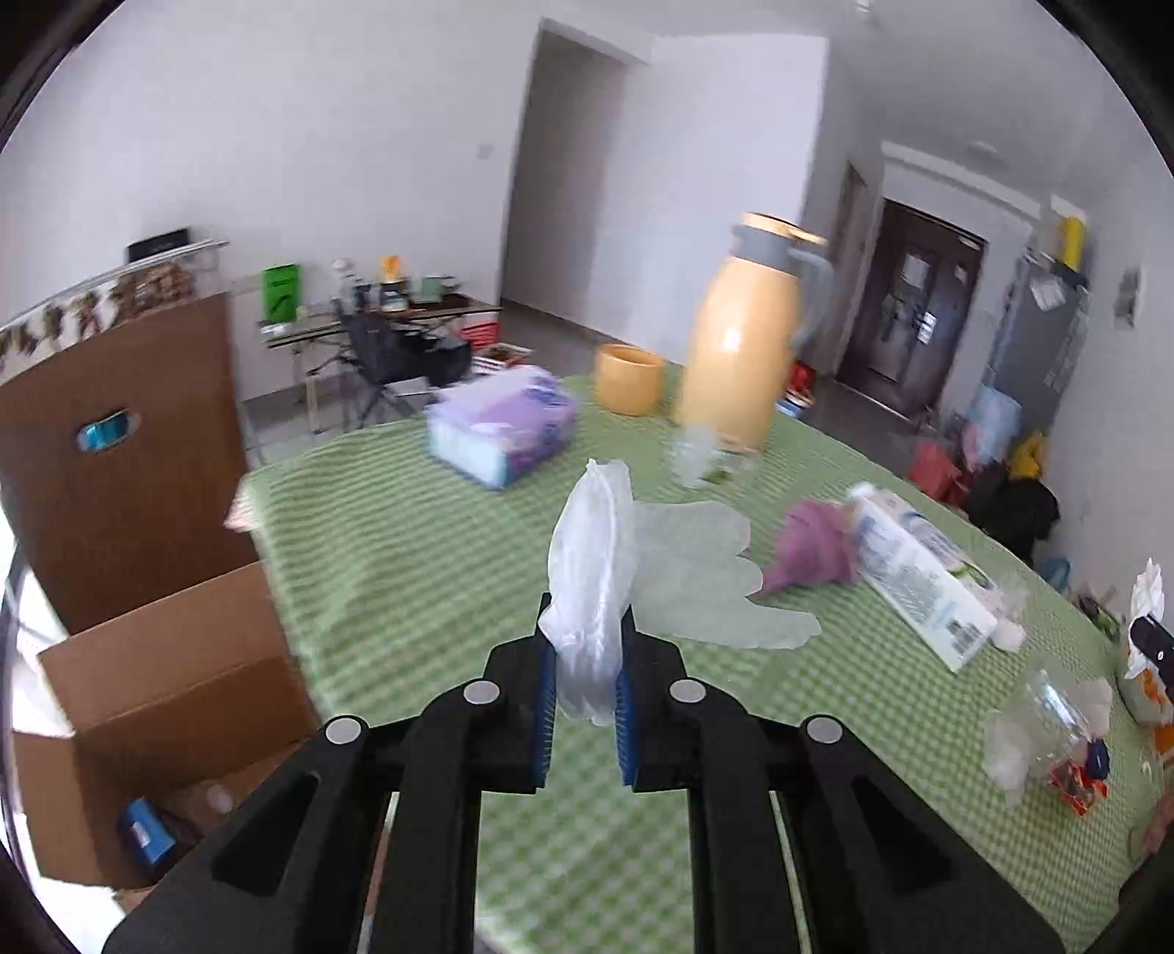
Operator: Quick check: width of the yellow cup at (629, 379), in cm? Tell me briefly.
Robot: roughly 9.7 centimetres
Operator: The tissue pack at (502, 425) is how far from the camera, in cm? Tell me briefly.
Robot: 41.6 centimetres or so.
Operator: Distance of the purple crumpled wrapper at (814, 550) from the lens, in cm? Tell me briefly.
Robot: I'd say 33.9 centimetres.
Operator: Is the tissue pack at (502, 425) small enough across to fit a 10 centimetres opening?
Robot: No
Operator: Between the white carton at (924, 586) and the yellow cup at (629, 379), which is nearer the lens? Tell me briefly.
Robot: The white carton is closer.
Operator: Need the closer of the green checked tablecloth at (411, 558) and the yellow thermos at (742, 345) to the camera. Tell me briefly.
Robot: The green checked tablecloth sits closer.
